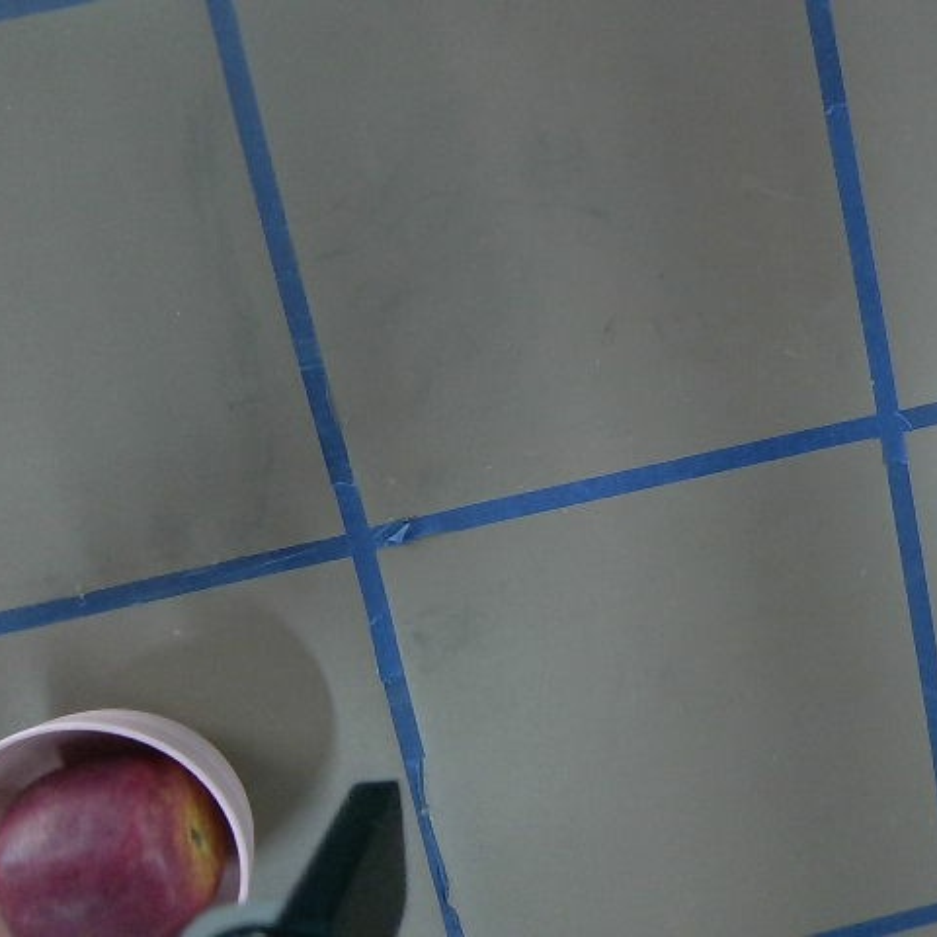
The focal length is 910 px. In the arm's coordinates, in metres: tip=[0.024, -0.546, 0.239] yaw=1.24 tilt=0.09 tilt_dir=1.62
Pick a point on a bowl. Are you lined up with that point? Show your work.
Bowl: at (12, 762)
Going straight down, the gripper lands at: (594, 566)
Error right in the picture ≈ -0.235 m
Error up in the picture ≈ -0.067 m
Picture right, in the arm's axes = (cos(yaw), sin(yaw)) = (cos(1.24), sin(1.24)) = (0.325, 0.946)
Picture up, in the arm's axes = (-sin(yaw), cos(yaw)) = (-0.946, 0.325)
Move = error right × picture right + error up × picture up = -0.235 × (0.325, 0.946) + (-0.067) × (-0.946, 0.325) = (-0.013, -0.244) m
Goal = tip + move = (0.024, -0.546) + (-0.013, -0.244) = (0.011, -0.790) m
Length of the move = √((-0.013)² + (-0.244)²) = 0.244 m
Lined up (within 0.02 m)? 0.244 ≥ 0.02, so no
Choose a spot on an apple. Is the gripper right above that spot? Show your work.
Apple: at (114, 848)
Going straight down, the gripper lands at: (594, 566)
Error right in the picture ≈ -0.187 m
Error up in the picture ≈ -0.094 m
Picture right, in the arm's axes = (cos(yaw), sin(yaw)) = (cos(1.24), sin(1.24)) = (0.325, 0.946)
Picture up, in the arm's axes = (-sin(yaw), cos(yaw)) = (-0.946, 0.325)
Move = error right × picture right + error up × picture up = -0.187 × (0.325, 0.946) + (-0.094) × (-0.946, 0.325) = (0.028, -0.207) m
Goal = tip + move = (0.024, -0.546) + (0.028, -0.207) = (0.052, -0.753) m
Length of the move = √(0.028² + (-0.207)²) = 0.209 m
Lined up (within 0.02 m)? 0.209 ≥ 0.02, so no
